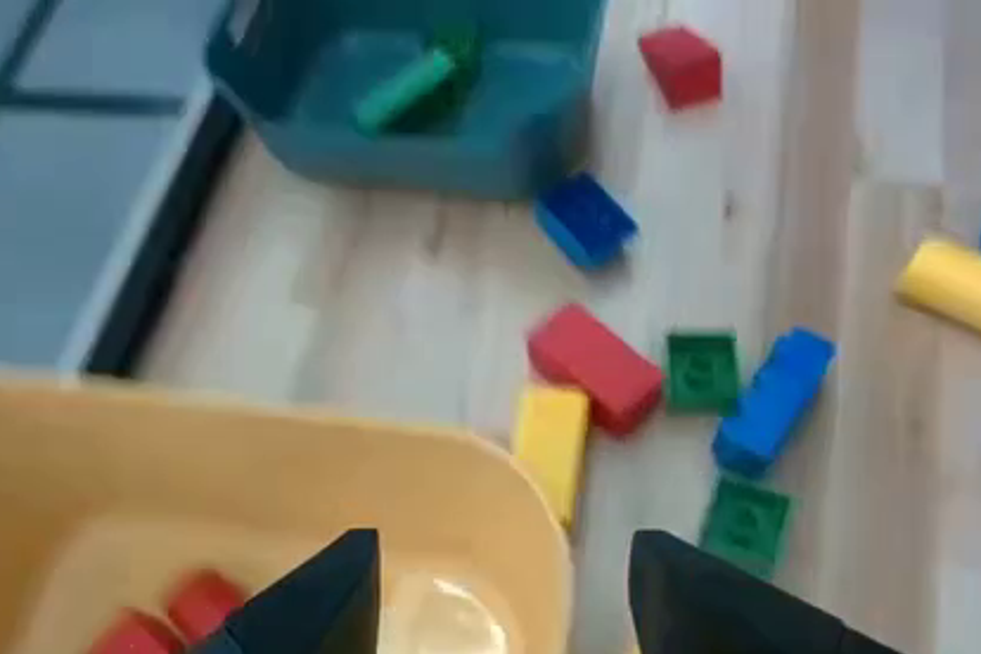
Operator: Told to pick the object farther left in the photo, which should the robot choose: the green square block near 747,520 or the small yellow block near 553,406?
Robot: the small yellow block
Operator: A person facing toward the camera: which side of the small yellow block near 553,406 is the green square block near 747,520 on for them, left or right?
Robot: left
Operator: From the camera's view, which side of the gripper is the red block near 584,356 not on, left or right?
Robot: left
